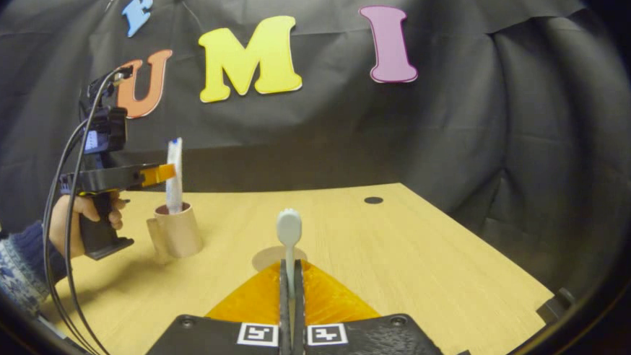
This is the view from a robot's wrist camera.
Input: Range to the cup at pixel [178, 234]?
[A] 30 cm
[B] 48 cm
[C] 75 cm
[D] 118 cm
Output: A
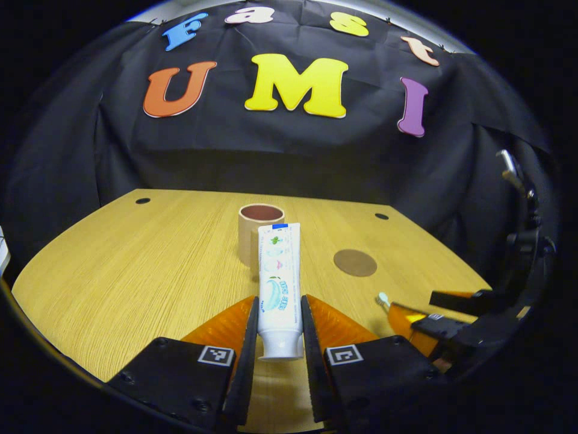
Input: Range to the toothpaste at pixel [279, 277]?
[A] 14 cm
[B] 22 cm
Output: A
